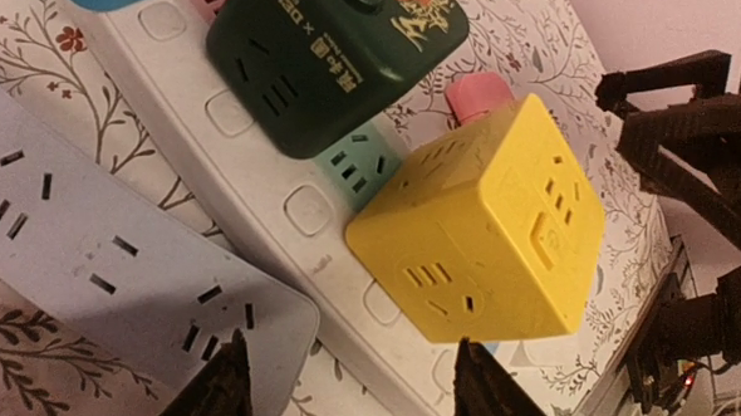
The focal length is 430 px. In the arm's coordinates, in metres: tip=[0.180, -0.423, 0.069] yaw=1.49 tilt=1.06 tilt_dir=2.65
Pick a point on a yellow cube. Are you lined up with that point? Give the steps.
Yellow cube: at (481, 221)
Where the gripper would land if lowered vertically: (288, 359)
Gap right in the image ≈ 0.021 m
Gap up in the image ≈ 0.033 m
Image right, in the arm's axes = (cos(yaw), sin(yaw)) = (cos(1.49), sin(1.49)) = (0.081, 0.997)
Image up, in the arm's axes = (-sin(yaw), cos(yaw)) = (-0.997, 0.081)
Move = gap right × image right + gap up × image up = 0.021 × (0.081, 0.997) + 0.033 × (-0.997, 0.081) = (-0.031, 0.024) m
Goal = tip + move = (0.180, -0.423) + (-0.031, 0.024) = (0.149, -0.399) m
Distance to move = √((-0.031)² + 0.024²) = 0.039 m
Lined up (within 0.02 m)? 0.039 ≥ 0.02, so no
